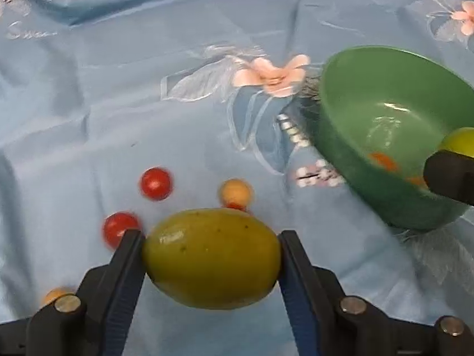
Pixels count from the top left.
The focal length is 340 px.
To set a cup down as far from the green bowl at [389, 103] as possible, which side of the image should it go on, left or right?
=> left
Would it be a mistake to describe the yellow-green fruit at [206, 257] as being to the right of the red fruit at [112, 224] in this photo?
=> no
If an outpainting tool extended the scene outward past the yellow-green fruit at [206, 257], away from the red fruit at [112, 224], which border would grow, left or right?
=> right
If something moved straight from the lens to each object at the same pace, which trip, to the yellow-green fruit at [206, 257] or the red fruit at [112, 224], would be quicker?
=> the yellow-green fruit
